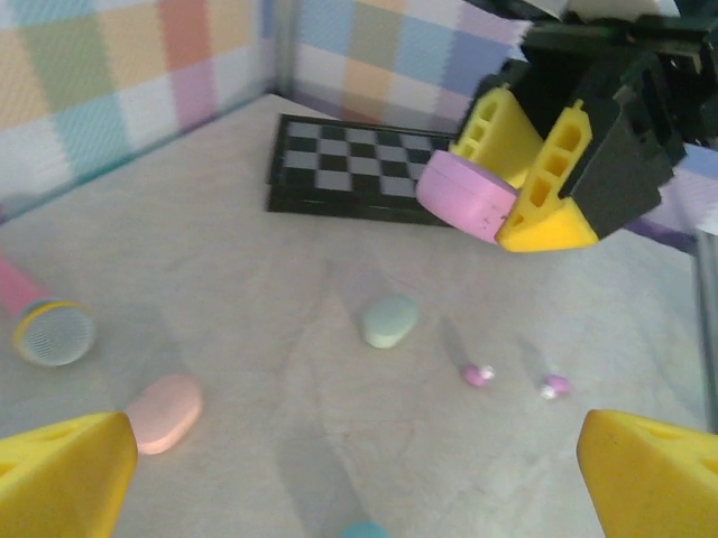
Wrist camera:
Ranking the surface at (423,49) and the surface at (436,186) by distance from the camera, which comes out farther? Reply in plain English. The surface at (423,49), I'd say.
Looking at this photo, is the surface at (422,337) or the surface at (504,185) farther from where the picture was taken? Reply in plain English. The farther one is the surface at (422,337).
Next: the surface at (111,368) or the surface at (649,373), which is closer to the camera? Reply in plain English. I'd say the surface at (111,368).
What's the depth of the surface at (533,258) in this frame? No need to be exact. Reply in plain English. The surface at (533,258) sits about 0.54 meters away.
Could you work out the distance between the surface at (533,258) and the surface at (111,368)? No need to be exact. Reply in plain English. Approximately 0.47 meters.
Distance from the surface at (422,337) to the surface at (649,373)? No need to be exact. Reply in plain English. Approximately 0.23 meters.
